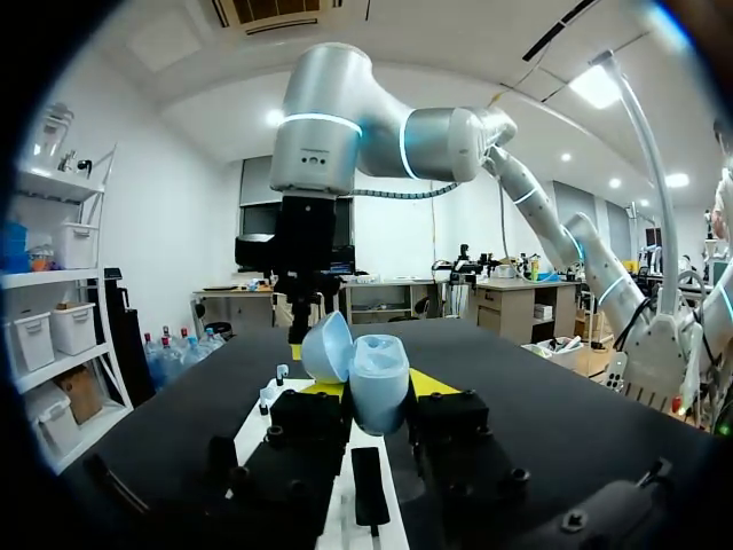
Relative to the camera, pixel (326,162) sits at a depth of 0.21 meters.
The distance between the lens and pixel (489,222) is 2.78 meters.
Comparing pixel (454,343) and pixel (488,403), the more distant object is pixel (454,343).
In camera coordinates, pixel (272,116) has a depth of 1.85 meters.
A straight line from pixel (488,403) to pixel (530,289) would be 1.75 meters long.
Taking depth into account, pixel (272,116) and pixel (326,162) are 2.47 meters apart.
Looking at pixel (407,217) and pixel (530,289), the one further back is pixel (407,217).
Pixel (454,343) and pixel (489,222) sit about 2.73 meters from each other.
